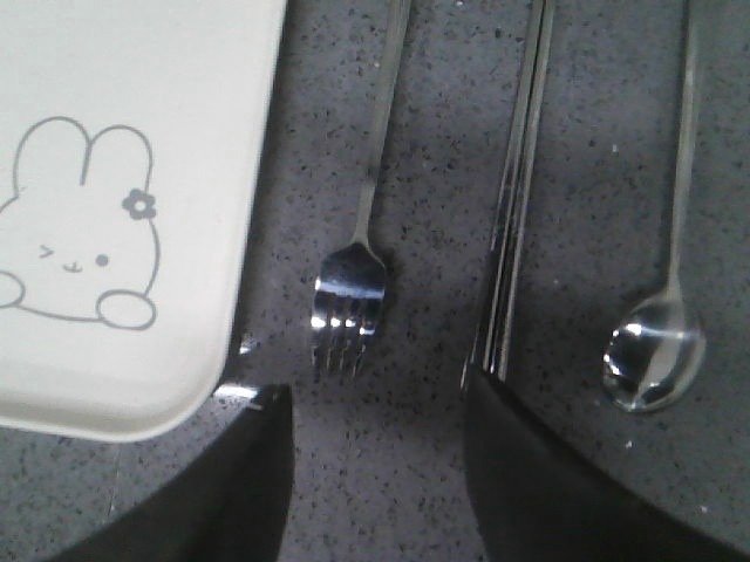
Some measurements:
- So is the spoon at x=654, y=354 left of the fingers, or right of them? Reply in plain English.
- Compared with the jaws, the spoon at x=654, y=354 is off to the right.
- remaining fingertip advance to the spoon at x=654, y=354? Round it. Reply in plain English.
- Ignoring sideways offset, the spoon at x=654, y=354 is ahead of the fingertips along the approach axis by 4 in.
